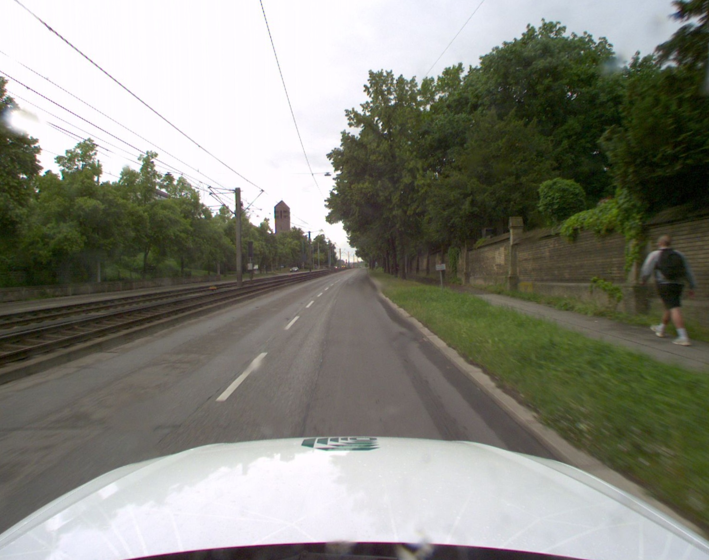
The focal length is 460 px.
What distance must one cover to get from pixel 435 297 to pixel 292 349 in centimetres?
853

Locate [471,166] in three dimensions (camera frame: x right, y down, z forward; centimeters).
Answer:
(688, -673, 2756)

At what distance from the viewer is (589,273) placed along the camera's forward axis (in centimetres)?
1306

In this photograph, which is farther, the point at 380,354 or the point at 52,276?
the point at 52,276

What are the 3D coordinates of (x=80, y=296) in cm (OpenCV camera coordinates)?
(-1877, 107, 3060)

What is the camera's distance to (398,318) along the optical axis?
12.9 metres

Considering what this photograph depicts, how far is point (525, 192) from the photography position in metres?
26.9

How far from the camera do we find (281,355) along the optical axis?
8.07 m

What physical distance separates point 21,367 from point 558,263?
14.4 meters

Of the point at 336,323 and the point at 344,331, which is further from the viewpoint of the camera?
the point at 336,323

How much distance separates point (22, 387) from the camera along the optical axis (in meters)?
5.81

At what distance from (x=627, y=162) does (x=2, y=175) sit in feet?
96.1

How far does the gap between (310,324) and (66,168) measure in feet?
105

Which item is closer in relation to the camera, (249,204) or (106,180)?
(249,204)

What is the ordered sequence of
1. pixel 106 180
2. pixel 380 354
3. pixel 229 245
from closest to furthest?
pixel 380 354 → pixel 106 180 → pixel 229 245

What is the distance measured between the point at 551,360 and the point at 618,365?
768 mm

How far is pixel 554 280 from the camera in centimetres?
1553

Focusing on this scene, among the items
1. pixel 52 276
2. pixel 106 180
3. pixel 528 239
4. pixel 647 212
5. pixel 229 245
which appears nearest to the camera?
pixel 647 212

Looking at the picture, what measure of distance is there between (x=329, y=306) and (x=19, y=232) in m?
19.2

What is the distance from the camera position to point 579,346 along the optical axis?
20.7ft

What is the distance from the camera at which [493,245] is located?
2265 centimetres

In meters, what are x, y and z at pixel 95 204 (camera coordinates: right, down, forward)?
(-18.32, -5.22, 31.42)

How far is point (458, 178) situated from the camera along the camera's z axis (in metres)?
25.8
